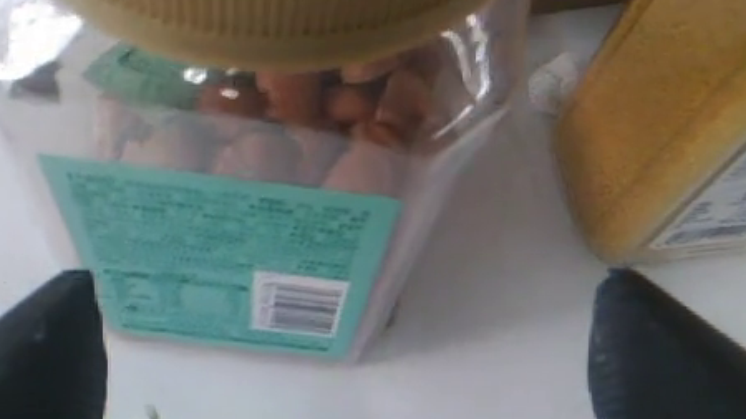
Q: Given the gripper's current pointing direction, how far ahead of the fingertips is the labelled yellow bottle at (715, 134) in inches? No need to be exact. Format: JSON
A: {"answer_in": 3}
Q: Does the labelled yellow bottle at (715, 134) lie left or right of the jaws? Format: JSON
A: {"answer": "right"}
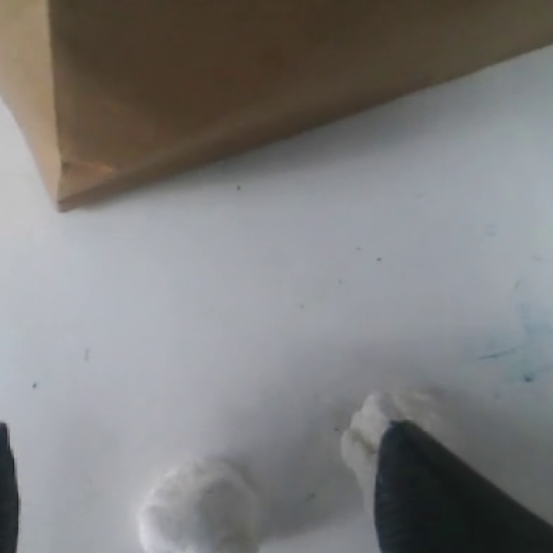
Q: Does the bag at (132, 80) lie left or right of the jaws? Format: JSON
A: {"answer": "left"}
